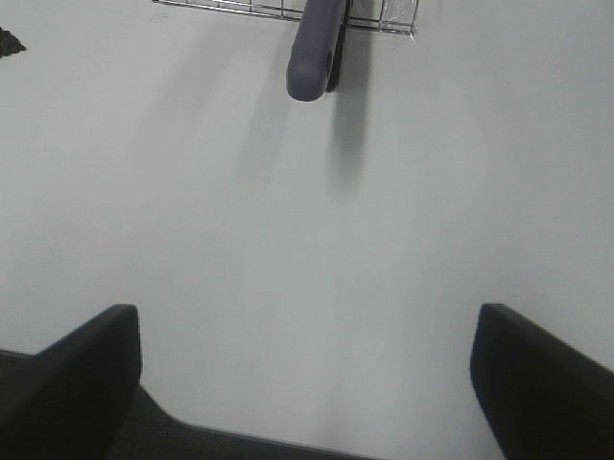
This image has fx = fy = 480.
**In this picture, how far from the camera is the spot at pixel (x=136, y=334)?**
about 11.6 centimeters

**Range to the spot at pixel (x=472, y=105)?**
about 48.2 centimeters

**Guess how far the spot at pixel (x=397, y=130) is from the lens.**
about 45.9 centimeters

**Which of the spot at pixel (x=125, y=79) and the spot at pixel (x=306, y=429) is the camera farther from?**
the spot at pixel (x=125, y=79)

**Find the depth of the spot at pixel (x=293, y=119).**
about 46.0 centimeters

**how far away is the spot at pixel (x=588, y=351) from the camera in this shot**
about 34.8 centimeters

